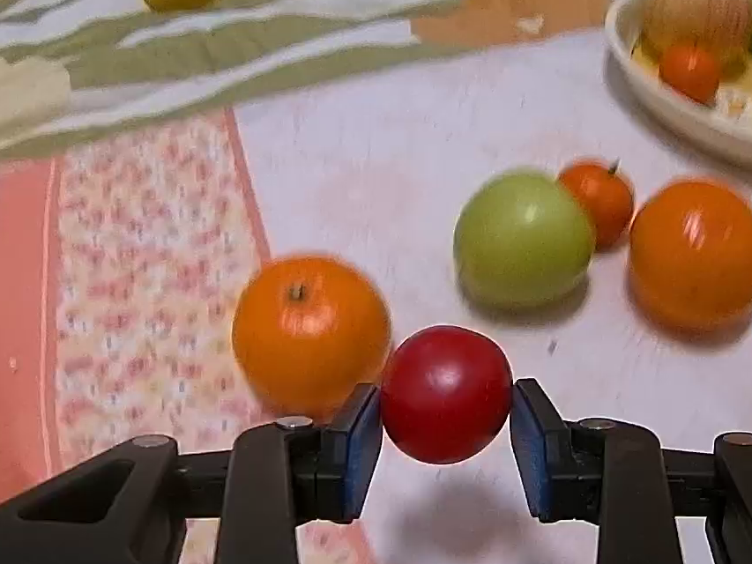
Q1. Looking at this photo's reflection in a mirror, which side of the picture is the green apple near <526, 240> on, right or left?
(1) right
(2) left
A1. (2)

Q2. Within the frame, could more equal-width items be lined up side by side to the right of the green apple near <526, 240> than to its left?
(1) yes
(2) no
A2. (2)

